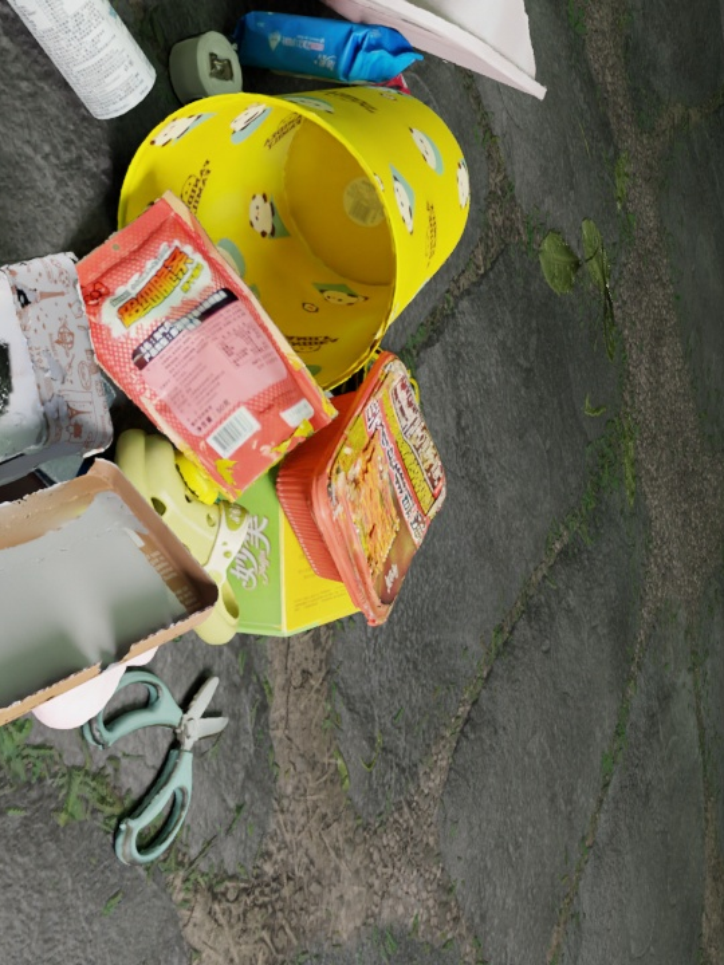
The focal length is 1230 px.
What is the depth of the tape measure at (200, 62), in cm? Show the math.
Edge pixels: (168, 74), (239, 59)
True span ≈ 6.0 cm
Span in the image = √((239 − 168)² + (74 − 59)²) = 73 px
Distance from the camera = focal length × true span / span in the image = 1230 × 6.0 / 73 = 101.1 cm
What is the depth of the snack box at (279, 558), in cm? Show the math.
Edge pixels: (258, 479), (341, 619)
True span ≈ 14.4 cm
Span in the image = √((341 − 258)² + (619 − 479)²) = 163 px
Distance from the camera = focal length × true span / span in the image = 1230 × 14.4 / 163 = 108.7 cm
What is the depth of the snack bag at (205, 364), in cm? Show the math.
Edge pixels: (107, 239), (278, 462)
True span ≈ 20.5 cm
Span in the image = √((278 − 107)² + (462 − 239)²) = 281 px
Distance from the camera = focal length × true span / span in the image = 1230 × 20.5 / 281 = 89.7 cm
